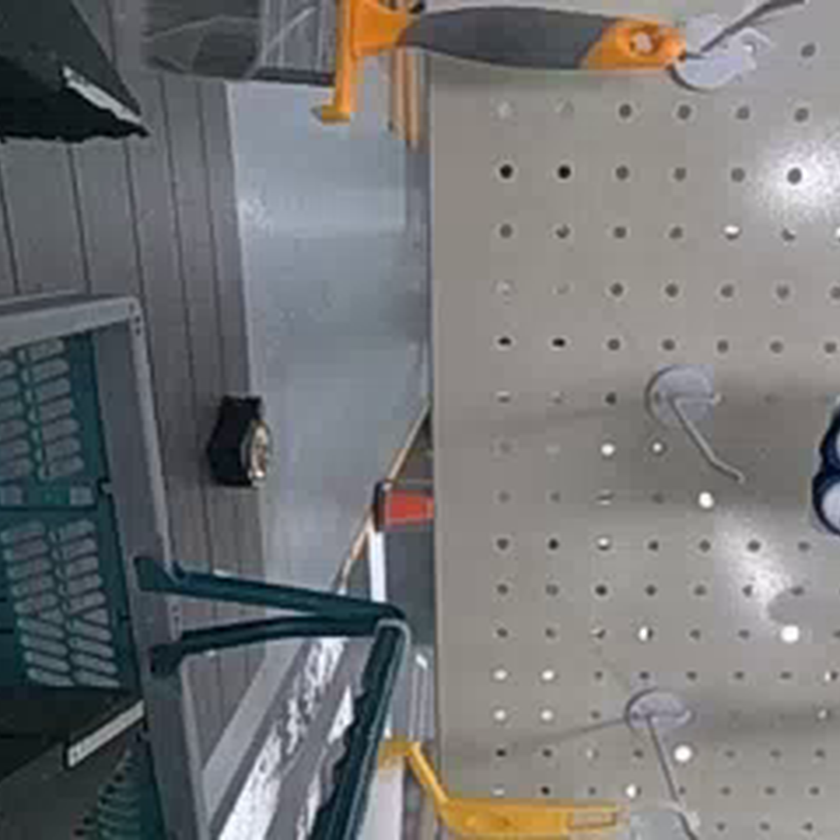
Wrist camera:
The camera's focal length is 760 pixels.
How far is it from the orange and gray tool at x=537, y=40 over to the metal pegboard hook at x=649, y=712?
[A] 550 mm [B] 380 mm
[B] 380 mm
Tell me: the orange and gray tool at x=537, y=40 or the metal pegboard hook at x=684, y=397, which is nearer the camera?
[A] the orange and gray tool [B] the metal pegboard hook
[A] the orange and gray tool
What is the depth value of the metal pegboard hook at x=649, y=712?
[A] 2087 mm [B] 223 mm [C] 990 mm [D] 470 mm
[D] 470 mm
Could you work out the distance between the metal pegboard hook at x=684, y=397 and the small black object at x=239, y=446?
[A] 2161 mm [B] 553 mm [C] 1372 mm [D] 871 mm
[B] 553 mm
